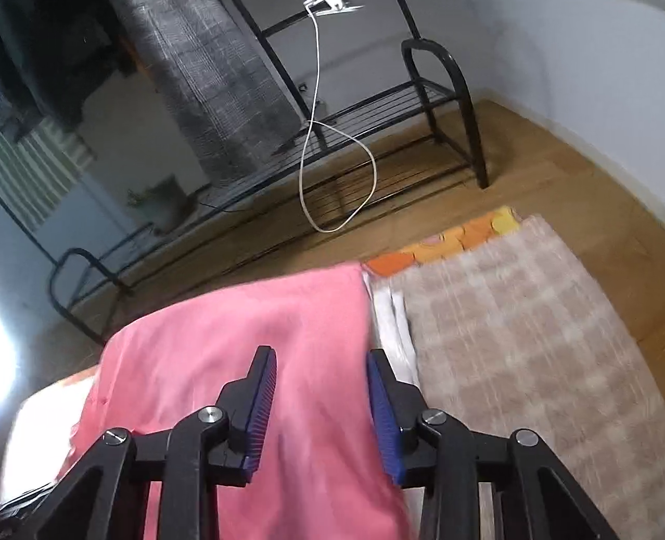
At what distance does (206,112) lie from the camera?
46.7 cm

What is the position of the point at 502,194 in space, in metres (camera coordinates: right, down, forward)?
(0.430, -0.188, 0.709)

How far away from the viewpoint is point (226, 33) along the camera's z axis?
0.467 meters

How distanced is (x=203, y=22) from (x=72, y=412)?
0.690m

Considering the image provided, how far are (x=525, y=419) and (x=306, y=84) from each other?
1153mm

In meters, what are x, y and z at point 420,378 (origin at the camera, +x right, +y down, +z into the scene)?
(0.057, 0.070, 0.194)

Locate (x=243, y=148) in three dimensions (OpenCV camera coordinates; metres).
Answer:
(-0.159, -0.222, 0.536)

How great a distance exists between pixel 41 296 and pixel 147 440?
2373 mm

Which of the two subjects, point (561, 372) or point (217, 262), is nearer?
point (561, 372)

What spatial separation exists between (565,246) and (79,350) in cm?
175.0

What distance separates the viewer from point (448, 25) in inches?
33.89

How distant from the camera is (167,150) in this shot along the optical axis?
1.087 metres

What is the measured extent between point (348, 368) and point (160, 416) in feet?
0.401

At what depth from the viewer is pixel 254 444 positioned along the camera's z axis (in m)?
0.073

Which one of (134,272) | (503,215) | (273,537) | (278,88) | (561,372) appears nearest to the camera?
(273,537)

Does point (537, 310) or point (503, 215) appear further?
point (503, 215)

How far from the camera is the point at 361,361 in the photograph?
12.4cm

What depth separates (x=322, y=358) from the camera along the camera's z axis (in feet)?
0.426

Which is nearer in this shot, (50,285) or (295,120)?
(295,120)

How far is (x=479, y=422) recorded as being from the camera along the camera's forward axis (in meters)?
0.158

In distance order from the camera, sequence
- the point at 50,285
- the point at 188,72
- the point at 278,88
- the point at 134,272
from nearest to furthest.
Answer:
the point at 188,72 < the point at 278,88 < the point at 50,285 < the point at 134,272

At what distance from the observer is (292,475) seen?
0.101 metres

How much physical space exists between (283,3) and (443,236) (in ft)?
3.376
